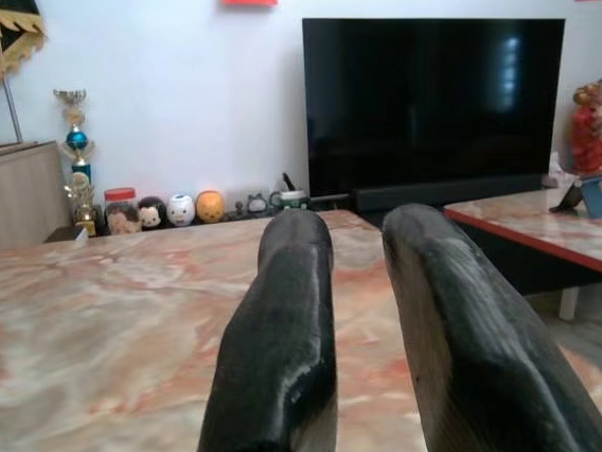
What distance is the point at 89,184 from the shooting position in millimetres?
1403

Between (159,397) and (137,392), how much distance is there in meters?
0.026

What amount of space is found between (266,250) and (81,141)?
1.564 m

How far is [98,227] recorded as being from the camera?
4.749ft

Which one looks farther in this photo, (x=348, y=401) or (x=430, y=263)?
(x=348, y=401)

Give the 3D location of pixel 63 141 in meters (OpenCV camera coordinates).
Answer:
(-0.824, -0.291, 1.433)

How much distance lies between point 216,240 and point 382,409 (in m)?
0.551

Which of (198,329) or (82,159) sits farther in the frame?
(82,159)

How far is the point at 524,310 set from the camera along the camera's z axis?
6.5 cm

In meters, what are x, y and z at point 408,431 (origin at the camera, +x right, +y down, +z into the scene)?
(0.084, 0.161, 0.332)

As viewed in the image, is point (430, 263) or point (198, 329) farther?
point (198, 329)

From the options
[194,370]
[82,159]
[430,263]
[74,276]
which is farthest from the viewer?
[82,159]

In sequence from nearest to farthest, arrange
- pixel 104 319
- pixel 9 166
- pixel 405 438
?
1. pixel 405 438
2. pixel 104 319
3. pixel 9 166

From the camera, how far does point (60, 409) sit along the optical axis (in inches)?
14.71

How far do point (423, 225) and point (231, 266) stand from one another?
0.620 m

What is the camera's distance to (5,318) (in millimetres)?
549

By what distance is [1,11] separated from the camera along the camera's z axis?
1291 mm

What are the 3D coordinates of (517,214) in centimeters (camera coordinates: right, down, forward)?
(46.3, -2.4, 91.0)

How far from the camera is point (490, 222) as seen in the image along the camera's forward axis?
877 mm

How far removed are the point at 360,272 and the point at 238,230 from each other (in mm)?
340

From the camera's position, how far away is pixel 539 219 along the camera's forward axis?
2.864 ft

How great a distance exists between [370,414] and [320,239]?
314 mm

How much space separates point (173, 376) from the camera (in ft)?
1.355
